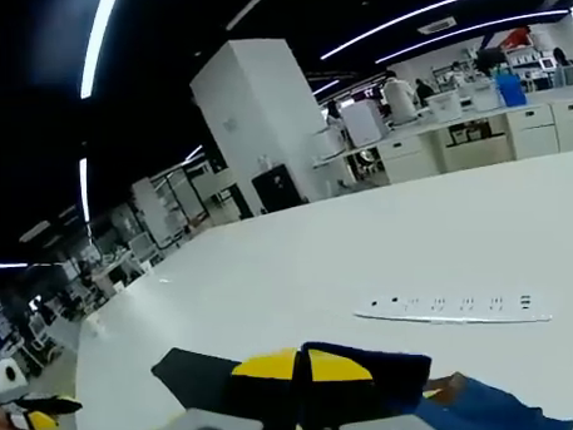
<question>What distance separates the point at [473, 189] from the camera? Give it in cm. Round it. Say it as you would aloud.</question>
<answer>Fifty-six centimetres</answer>
<question>What is the distance between the camera and the point at [211, 85]? Give it in cm. Round it. Say it as you would aloud.</question>
<answer>Two hundred eighty-one centimetres</answer>
<question>Does the point at [339, 132] lie farther from the camera than the point at [149, 193]? Write 1 for yes and 0 for no.</question>
<answer>0</answer>
